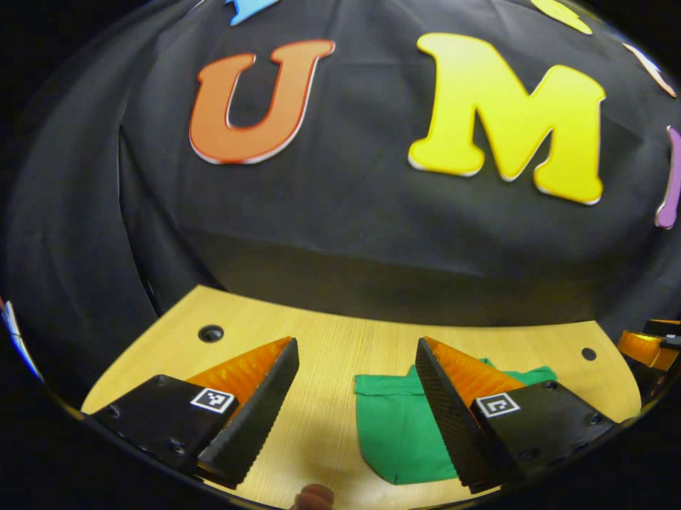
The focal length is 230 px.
> Find the depth of the spot at pixel (284, 134). [millimetres] Roughly is fine. Number only.
286
> Find the depth of the spot at pixel (354, 105). [millimetres] Roughly is fine. Number only.
249
> Find the depth of the spot at pixel (421, 213). [millimetres] Roughly is fine. Number only.
310
> Find the depth of the spot at pixel (196, 359). [millimetres] Roughly is fine. Number only.
347
> Find the depth of the spot at pixel (252, 319). [millimetres] Roughly is fine. Number only.
470
> Find the depth of the spot at pixel (431, 174). [millimetres] Roughly is fine. Number only.
281
> Could you estimate how far the spot at pixel (341, 210) is from the camera? [millimetres] Roughly is fine. Number only.
331
